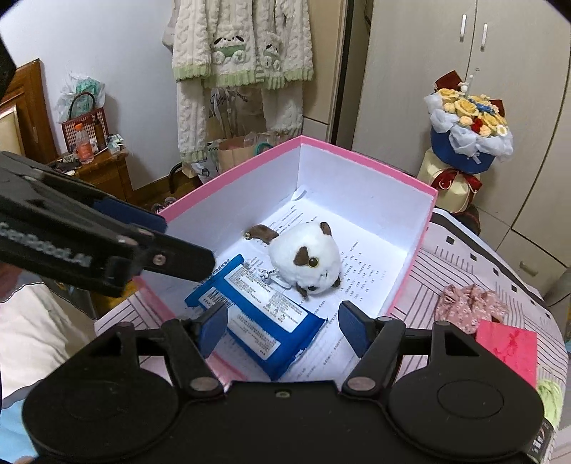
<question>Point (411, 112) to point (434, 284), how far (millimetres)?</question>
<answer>About 703 millimetres</answer>
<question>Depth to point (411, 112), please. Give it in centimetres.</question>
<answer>About 74.5 centimetres</answer>
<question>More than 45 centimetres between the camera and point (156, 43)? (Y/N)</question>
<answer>Y</answer>
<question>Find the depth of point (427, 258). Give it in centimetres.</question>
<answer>About 34.9 centimetres</answer>
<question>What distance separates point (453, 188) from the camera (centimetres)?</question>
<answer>About 61.6 centimetres</answer>
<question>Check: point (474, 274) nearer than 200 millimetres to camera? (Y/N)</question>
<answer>N</answer>
